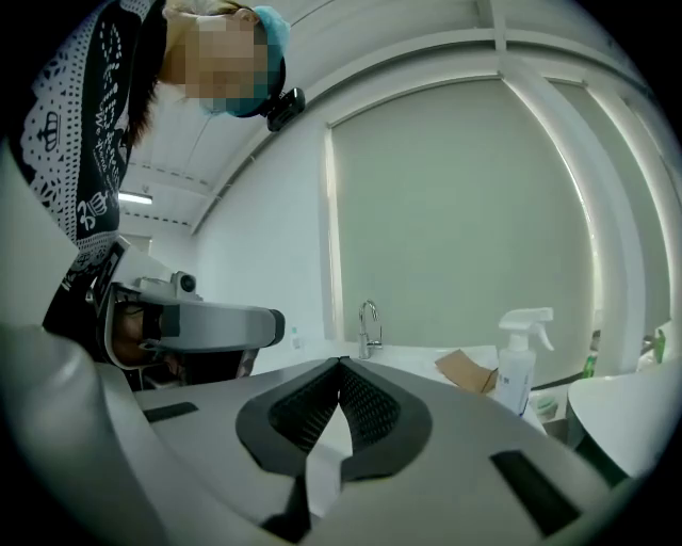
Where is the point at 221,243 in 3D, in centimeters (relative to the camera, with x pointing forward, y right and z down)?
(172.2, -155.0, -41.9)

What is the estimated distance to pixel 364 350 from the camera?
634 millimetres

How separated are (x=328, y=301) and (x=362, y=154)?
1.001m

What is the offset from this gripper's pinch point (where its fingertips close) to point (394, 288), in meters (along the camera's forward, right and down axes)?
(0.695, 0.280, 0.010)

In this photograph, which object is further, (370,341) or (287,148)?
(287,148)

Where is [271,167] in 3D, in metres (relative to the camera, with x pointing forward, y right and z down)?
(1.234, -0.660, -1.006)

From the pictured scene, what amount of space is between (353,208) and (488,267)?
31.59 inches

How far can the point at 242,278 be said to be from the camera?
134.8 centimetres

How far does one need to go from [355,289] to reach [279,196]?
3.026 ft

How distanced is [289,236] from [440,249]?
910 mm

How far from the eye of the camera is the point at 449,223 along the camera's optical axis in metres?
0.664

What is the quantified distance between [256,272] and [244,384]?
1.339m

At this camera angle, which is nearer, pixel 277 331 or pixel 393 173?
pixel 277 331

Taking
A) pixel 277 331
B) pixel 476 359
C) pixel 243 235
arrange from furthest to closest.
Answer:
pixel 243 235, pixel 476 359, pixel 277 331

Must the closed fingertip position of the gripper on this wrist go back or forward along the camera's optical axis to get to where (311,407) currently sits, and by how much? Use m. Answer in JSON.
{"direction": "back", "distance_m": 0.033}

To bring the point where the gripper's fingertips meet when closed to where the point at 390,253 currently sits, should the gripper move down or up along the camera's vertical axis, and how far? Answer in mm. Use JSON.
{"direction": "up", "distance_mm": 176}

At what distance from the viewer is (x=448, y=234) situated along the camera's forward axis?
0.667 metres

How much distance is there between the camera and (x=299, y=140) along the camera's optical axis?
41.96 inches

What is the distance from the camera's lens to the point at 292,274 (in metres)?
0.989

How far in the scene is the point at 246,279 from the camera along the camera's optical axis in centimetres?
130.5

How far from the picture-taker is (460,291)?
631 mm

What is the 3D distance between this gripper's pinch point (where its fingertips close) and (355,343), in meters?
0.712

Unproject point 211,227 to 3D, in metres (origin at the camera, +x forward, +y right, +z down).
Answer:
(2.034, -2.064, -0.770)

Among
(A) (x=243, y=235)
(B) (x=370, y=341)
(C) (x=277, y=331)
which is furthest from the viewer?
(A) (x=243, y=235)

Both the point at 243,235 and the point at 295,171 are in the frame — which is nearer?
the point at 295,171

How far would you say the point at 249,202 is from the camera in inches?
54.27

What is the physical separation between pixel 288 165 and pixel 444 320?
151.1 centimetres
